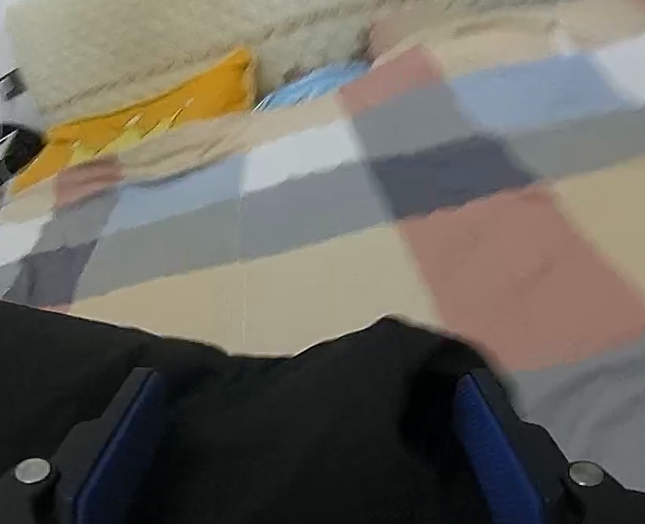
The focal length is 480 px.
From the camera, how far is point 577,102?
2.077 ft

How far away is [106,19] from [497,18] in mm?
948

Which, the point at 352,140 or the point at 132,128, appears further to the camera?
the point at 132,128

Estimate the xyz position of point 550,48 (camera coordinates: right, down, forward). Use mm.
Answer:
(396, -364, 705)

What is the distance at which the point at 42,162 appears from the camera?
41.07 inches

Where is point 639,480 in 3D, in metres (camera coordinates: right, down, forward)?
(0.205, 0.142, 0.238)

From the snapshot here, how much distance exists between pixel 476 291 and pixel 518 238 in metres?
0.085

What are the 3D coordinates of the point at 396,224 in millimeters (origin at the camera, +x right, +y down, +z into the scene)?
(84, -42, 538)

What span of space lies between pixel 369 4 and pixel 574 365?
3.114 feet

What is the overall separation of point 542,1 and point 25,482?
47.81 inches

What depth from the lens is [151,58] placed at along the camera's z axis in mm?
1106

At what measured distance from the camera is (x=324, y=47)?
106.6cm

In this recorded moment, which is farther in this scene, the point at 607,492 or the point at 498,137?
the point at 498,137

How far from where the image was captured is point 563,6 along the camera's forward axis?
74.6cm

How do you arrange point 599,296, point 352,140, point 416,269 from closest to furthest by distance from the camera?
point 599,296 < point 416,269 < point 352,140

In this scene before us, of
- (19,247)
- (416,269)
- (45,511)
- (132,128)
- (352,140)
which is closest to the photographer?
(45,511)

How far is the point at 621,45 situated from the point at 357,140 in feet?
1.672

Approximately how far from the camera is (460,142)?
64.0cm

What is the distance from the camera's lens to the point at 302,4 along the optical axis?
3.313ft

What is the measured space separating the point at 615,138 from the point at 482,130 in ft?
0.639

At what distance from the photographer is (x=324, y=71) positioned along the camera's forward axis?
99.3 cm

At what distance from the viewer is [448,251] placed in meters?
0.479

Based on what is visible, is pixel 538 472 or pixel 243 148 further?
pixel 243 148
